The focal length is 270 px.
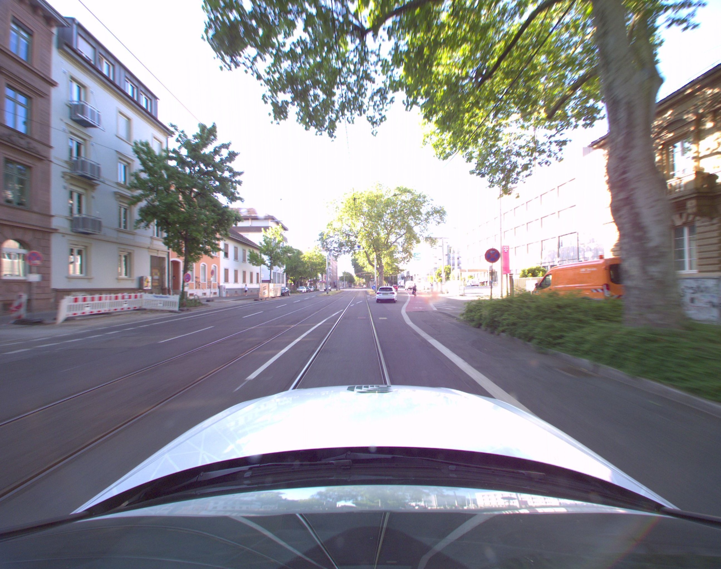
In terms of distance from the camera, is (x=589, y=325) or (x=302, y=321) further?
(x=302, y=321)

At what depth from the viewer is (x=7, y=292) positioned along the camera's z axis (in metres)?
13.2

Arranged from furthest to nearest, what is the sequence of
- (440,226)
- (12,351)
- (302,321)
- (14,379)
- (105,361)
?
(440,226), (302,321), (12,351), (105,361), (14,379)

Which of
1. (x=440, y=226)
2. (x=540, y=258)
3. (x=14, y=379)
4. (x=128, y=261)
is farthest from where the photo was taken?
(x=540, y=258)

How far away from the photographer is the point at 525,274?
2812cm

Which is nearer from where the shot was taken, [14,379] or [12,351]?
[14,379]

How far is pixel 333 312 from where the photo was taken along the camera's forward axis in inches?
616

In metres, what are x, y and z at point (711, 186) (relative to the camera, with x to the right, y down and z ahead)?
(15.11, -4.16, 11.77)

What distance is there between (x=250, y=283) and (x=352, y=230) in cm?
1970

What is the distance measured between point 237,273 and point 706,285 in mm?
41993

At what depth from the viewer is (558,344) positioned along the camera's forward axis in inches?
237

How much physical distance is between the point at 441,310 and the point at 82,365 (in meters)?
15.4

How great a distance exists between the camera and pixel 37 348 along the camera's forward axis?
7.30 meters

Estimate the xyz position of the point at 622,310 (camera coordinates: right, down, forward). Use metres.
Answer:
(4.87, 0.51, 5.11)

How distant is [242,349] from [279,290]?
1340 inches

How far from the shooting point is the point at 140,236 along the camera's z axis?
69.5 ft

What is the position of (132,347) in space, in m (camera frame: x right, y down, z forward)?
(-6.14, 1.68, 7.11)

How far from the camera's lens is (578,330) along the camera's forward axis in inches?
230

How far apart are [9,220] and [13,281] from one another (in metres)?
2.96

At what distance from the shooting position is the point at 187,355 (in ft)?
19.8

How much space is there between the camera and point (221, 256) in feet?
112

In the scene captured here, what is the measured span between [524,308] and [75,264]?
2407 centimetres

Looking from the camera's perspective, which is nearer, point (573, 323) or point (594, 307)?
point (573, 323)
